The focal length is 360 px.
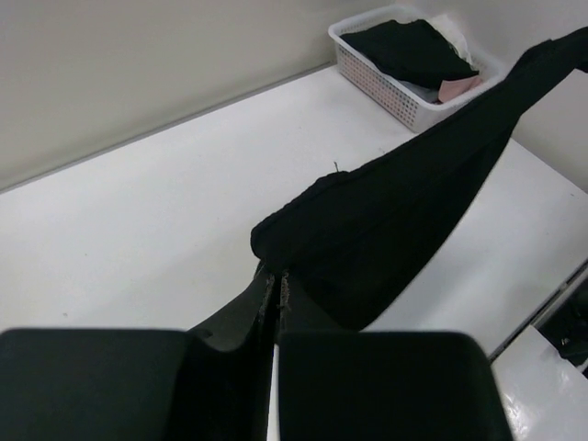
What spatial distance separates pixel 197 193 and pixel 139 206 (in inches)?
4.08

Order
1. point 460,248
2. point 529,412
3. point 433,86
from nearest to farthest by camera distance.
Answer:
point 529,412
point 460,248
point 433,86

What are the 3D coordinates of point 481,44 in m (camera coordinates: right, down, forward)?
(0.425, -0.406, 0.808)

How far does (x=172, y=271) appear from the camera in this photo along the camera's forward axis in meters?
0.580

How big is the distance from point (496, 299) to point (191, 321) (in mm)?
496

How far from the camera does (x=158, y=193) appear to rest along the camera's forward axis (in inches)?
26.02

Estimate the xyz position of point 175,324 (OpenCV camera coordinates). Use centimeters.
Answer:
(-17.5, 15.0, 53.3)

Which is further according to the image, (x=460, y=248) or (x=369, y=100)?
(x=369, y=100)

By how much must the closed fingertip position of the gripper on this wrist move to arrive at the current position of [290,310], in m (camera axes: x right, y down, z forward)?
(0.005, 0.005, -0.058)

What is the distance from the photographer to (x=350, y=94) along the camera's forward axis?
862mm

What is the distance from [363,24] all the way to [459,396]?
38.93 inches

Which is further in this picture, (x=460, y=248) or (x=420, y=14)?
(x=420, y=14)

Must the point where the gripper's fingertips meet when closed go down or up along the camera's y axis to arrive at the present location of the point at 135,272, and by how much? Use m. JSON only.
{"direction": "down", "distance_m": 0.061}

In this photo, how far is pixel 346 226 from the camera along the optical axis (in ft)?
0.495

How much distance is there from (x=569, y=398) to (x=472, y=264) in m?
0.230

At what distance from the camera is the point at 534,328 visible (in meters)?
0.570

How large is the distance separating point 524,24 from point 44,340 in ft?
3.103

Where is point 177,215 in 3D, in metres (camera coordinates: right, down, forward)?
(-0.206, -0.015, 0.638)

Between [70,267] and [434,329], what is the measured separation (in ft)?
1.911

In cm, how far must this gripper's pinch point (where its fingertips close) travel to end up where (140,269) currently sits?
49.3

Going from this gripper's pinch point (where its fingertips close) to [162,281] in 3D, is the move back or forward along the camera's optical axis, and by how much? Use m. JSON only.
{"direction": "forward", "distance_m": 0.419}

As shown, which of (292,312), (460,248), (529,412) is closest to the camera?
(292,312)

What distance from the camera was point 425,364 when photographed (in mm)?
32

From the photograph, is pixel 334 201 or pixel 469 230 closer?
pixel 334 201

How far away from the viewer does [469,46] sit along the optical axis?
0.829 metres

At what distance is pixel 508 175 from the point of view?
0.757 meters

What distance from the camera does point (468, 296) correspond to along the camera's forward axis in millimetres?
597
